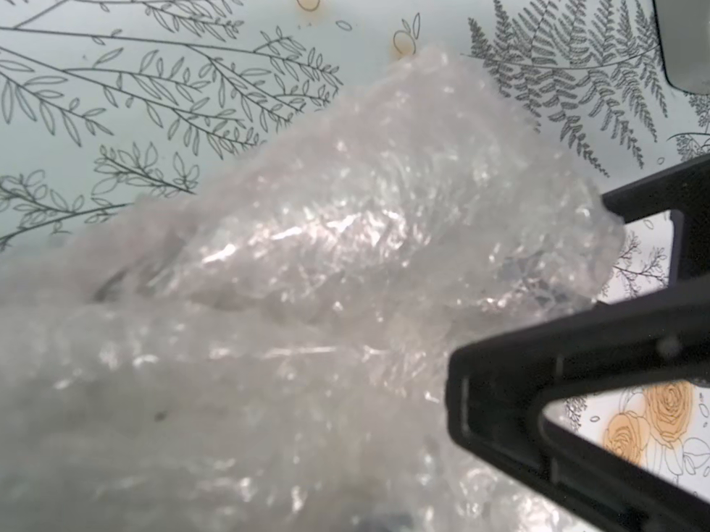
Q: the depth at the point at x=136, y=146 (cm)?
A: It's 13.6 cm away.
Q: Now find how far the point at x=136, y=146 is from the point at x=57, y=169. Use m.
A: The distance is about 0.020 m.
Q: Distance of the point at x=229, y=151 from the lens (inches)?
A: Roughly 5.8 in from the viewpoint.
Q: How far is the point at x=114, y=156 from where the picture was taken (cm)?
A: It's about 13.4 cm away.
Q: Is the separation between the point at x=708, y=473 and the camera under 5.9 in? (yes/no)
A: No
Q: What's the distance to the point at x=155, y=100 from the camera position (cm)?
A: Somewhere near 13.9 cm.
